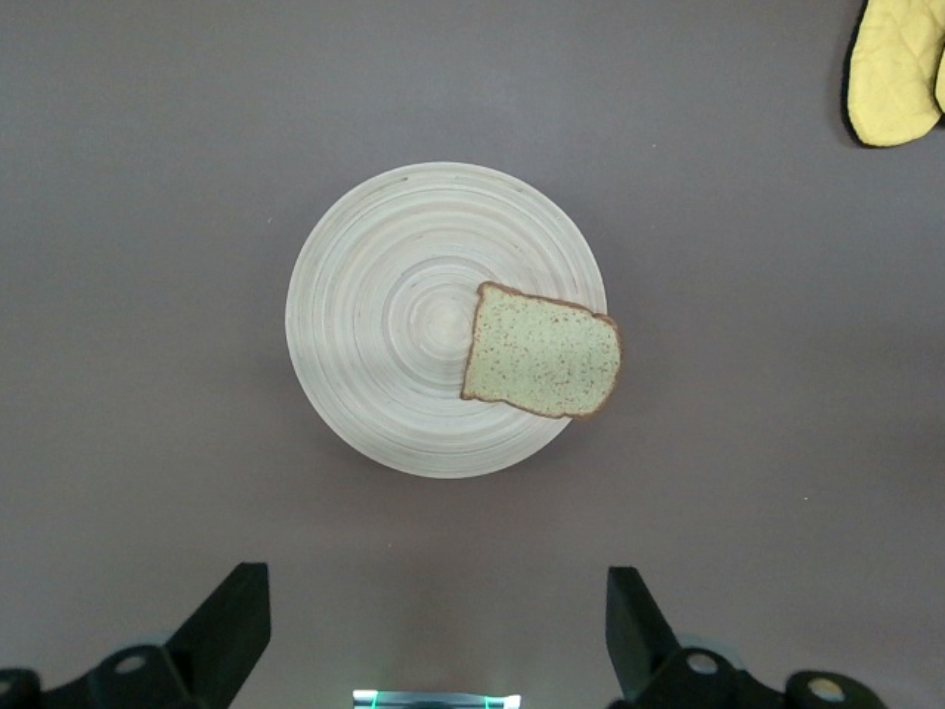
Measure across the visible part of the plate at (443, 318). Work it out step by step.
Physical size ≈ 29.8 cm
Edge pixels: (390, 467), (490, 168)
Size in the image = √((490 - 390)² + (467 - 168)²) = 315 px
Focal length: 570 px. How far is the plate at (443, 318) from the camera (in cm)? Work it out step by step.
Depth = focal length · physical size / size in the image = 570 · 29.8 / 315 = 53.9 cm
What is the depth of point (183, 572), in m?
0.624
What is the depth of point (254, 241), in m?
0.551
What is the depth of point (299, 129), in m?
0.528
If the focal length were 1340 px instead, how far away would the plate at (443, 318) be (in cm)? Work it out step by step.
Depth = focal length · physical size / size in the image = 1340 · 29.8 / 315 = 126.8 cm
